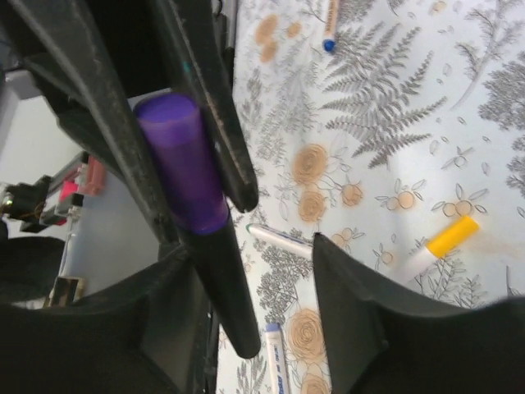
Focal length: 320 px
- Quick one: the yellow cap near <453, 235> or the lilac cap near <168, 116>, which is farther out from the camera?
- The yellow cap sits farther back.
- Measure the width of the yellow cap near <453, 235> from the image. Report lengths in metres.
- Around 0.011 metres, I'd say.
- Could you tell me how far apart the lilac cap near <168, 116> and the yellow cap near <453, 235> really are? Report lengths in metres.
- Somewhere around 0.186 metres.
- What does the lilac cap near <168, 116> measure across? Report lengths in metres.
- That'd be about 0.014 metres.
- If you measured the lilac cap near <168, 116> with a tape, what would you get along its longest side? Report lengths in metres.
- It's 0.038 metres long.
